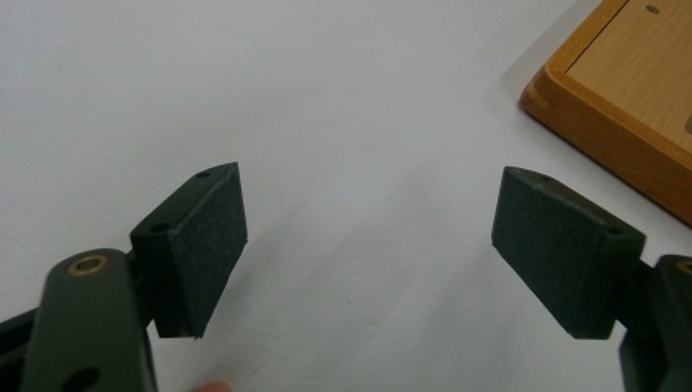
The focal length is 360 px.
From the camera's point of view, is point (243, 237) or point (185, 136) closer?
point (243, 237)

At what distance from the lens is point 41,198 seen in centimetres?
12.1

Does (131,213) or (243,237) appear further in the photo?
(131,213)

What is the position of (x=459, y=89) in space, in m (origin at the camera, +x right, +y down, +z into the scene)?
(0.053, -0.050, 0.165)

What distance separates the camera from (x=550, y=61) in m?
0.146

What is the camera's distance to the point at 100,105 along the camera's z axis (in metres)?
0.140

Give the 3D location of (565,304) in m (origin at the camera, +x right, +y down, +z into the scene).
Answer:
(0.049, 0.024, 0.079)

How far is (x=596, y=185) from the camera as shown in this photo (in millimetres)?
148

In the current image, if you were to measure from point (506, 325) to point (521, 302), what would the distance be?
0.010 meters

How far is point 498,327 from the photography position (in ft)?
0.384

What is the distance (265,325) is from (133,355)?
66 millimetres

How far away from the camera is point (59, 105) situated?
13.8 cm

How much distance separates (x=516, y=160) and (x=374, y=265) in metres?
0.078

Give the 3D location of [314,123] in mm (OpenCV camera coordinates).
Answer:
(-13, -30, 147)

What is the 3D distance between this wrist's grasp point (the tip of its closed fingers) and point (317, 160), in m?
0.037

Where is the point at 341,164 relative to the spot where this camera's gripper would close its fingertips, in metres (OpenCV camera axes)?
(-0.006, -0.008, 0.032)

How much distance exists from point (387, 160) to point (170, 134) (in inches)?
3.38

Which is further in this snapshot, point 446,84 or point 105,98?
point 446,84

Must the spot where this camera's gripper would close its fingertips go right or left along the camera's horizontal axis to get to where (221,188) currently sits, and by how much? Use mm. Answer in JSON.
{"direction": "left", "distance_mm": 35}

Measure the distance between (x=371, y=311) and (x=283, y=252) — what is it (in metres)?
0.035

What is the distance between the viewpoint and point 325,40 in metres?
0.171

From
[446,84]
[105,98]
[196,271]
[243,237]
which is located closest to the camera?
[196,271]

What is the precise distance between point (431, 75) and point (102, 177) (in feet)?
0.471

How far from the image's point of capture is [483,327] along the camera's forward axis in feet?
0.383

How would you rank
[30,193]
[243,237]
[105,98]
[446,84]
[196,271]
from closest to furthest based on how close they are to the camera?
1. [196,271]
2. [243,237]
3. [30,193]
4. [105,98]
5. [446,84]

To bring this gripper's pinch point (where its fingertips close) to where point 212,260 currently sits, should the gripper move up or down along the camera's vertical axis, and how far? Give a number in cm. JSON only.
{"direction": "down", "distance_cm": 1.9}

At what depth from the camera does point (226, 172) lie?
90mm
